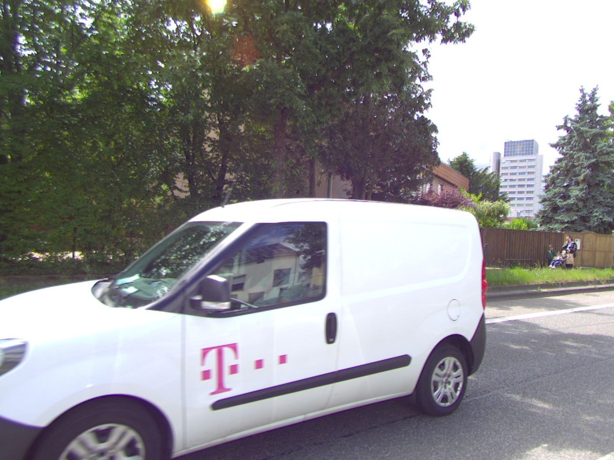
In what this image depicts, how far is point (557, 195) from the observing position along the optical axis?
86.5 ft

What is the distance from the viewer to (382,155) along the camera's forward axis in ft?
43.0

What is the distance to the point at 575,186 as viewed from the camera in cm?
2565

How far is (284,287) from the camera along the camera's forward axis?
2813 millimetres

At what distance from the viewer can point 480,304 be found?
12.6ft

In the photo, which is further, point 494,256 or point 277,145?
point 277,145

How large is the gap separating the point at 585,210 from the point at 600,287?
511 inches

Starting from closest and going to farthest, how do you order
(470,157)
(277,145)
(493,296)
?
1. (493,296)
2. (277,145)
3. (470,157)

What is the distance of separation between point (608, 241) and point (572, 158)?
5982mm

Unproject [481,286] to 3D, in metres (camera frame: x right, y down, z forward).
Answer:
(1.60, 0.50, 3.85)

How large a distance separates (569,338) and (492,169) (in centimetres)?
3637

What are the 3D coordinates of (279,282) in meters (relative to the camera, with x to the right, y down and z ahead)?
(-0.20, 0.35, 2.88)

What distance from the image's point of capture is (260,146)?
12.5 metres

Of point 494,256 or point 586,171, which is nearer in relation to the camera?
point 494,256

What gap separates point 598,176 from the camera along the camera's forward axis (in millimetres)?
25165

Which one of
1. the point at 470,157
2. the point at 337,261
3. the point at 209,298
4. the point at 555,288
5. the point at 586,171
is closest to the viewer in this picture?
the point at 209,298

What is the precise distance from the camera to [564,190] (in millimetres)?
26370

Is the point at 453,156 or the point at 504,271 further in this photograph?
the point at 453,156

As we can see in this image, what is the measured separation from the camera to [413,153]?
43.9 feet

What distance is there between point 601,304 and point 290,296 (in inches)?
415

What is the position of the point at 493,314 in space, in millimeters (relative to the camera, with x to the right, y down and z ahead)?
(1753, 766, 3938)

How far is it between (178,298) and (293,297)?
0.83 m

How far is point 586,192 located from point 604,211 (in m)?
1.46
